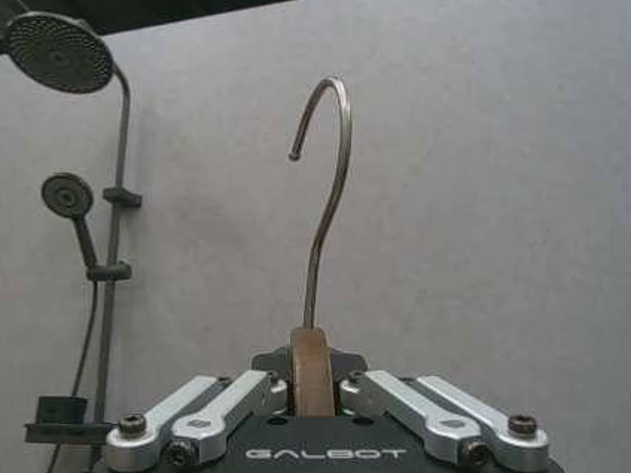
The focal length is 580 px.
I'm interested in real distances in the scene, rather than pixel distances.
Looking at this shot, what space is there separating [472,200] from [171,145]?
2.450ft

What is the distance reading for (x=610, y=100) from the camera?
4.144ft

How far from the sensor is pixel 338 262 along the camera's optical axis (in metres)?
1.299

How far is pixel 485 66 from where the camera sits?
134.1 centimetres

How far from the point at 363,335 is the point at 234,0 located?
11.267 ft

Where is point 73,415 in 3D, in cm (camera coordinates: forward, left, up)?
(124.0, 52.9, -39.3)

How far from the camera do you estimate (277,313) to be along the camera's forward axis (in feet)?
4.261

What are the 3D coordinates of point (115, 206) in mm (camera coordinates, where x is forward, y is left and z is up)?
(1395, 489, 75)

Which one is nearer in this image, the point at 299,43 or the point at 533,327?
the point at 533,327

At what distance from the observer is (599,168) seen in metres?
1.232

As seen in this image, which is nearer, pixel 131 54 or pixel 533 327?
pixel 533 327

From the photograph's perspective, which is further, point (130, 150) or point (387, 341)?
point (130, 150)

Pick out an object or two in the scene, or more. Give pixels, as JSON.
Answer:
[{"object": "metal hook", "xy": [337, 192]}]

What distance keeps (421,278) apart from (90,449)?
840mm

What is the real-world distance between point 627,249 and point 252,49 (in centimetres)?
97.6

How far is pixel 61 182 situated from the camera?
123.3 centimetres

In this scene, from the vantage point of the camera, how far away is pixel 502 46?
1.344 meters

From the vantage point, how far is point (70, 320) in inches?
55.23
